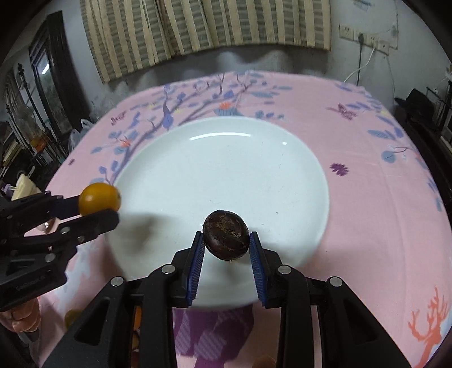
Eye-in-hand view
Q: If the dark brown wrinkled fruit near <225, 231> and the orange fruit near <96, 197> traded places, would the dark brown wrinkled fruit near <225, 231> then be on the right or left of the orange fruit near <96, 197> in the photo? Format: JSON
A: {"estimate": "left"}
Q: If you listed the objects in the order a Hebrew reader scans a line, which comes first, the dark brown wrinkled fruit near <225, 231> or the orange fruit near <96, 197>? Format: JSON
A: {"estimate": "the dark brown wrinkled fruit"}
